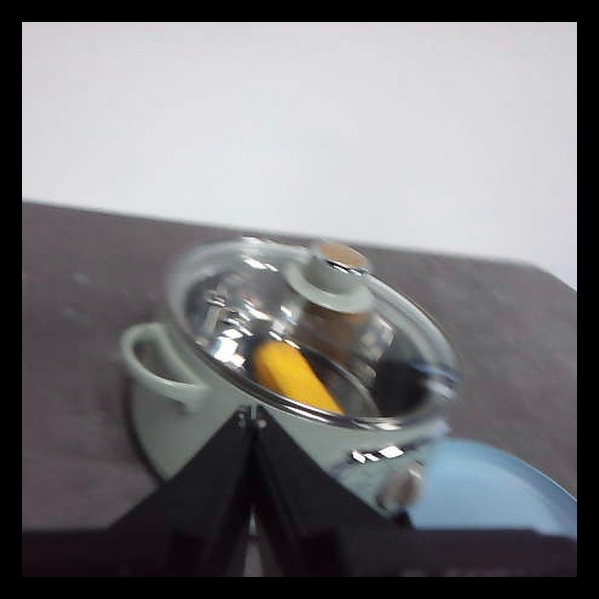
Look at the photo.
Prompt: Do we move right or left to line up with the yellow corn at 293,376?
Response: Right.

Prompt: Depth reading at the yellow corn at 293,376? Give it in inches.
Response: 18 inches.

